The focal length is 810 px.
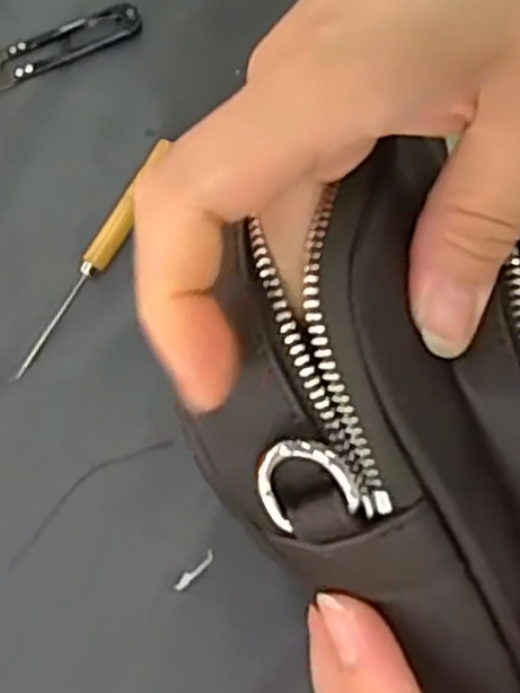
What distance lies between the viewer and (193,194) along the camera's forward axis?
0.155 metres

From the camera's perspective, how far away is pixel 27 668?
32.7 cm

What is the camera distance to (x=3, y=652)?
1.071ft

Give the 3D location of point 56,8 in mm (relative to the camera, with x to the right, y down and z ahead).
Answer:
(-102, -169, 374)

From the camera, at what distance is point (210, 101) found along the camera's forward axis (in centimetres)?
36.8

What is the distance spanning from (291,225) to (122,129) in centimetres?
21.3

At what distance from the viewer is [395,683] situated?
19.6 centimetres

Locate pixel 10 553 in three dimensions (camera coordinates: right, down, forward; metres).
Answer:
(-0.098, 0.077, 0.333)

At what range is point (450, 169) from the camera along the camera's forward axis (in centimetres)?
17.7

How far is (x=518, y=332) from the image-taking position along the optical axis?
0.190 meters

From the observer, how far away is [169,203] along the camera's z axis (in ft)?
0.514

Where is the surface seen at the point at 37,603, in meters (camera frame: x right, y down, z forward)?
(-0.086, 0.093, 0.332)

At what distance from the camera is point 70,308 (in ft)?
1.141

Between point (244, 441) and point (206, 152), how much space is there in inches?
2.72
